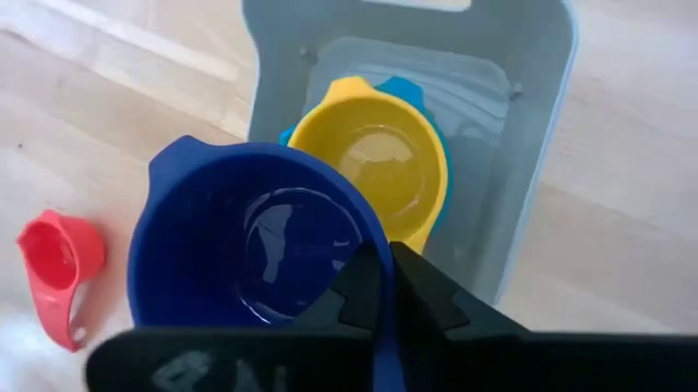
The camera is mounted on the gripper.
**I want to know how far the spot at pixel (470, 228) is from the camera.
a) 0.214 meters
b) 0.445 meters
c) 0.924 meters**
a

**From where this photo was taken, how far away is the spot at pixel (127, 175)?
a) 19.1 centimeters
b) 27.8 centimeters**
b

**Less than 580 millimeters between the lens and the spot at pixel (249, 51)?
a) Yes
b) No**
a

